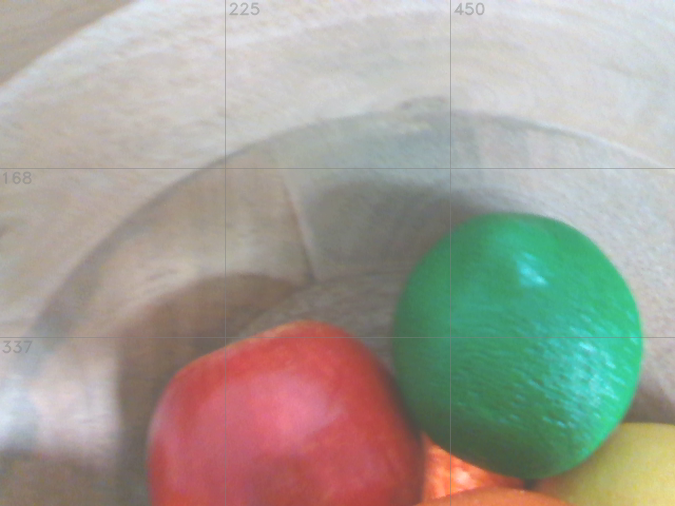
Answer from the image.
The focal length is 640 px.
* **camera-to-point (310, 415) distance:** 6.4 inches.
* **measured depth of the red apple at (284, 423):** 6.4 inches.
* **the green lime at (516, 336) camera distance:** 6.1 inches.
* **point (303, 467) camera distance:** 6.4 inches.
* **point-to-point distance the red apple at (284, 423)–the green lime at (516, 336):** 2.4 inches.
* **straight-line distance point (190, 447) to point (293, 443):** 1.1 inches.
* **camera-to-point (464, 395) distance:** 6.3 inches.
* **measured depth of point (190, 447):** 6.7 inches.
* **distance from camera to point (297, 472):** 6.4 inches.
